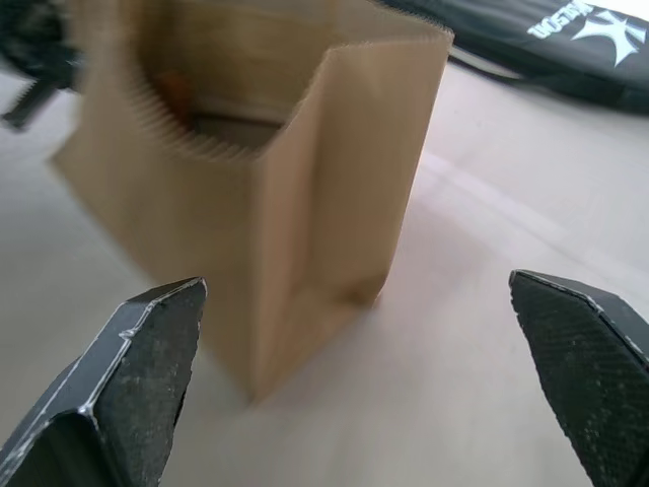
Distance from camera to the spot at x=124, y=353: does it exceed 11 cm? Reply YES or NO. NO
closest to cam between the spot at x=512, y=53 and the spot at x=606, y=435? spot at x=606, y=435
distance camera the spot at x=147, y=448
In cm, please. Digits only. 6.7
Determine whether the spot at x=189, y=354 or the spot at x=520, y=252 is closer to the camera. spot at x=189, y=354
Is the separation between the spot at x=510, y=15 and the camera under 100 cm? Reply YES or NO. YES
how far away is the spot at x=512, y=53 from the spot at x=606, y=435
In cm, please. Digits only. 46.2
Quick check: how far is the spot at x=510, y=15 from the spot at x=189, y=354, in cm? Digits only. 52.9
